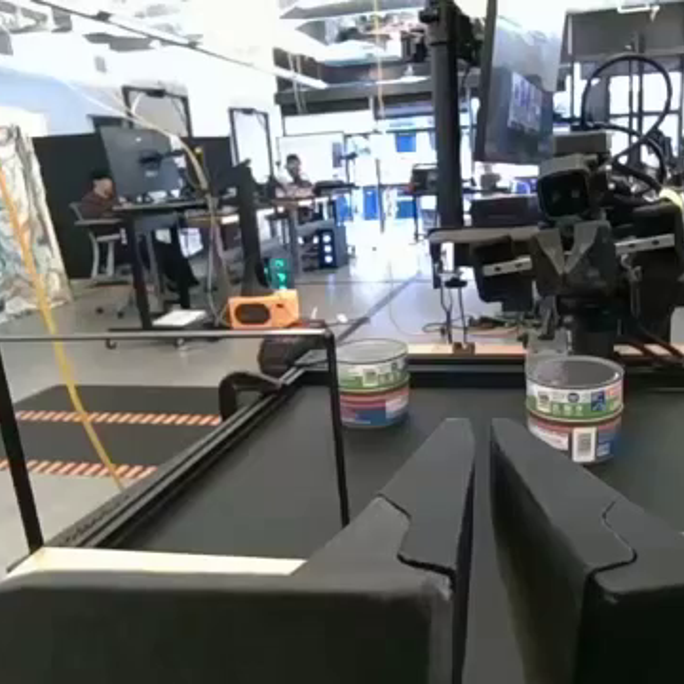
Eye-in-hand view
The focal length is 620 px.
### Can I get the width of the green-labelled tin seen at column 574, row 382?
8.0 cm

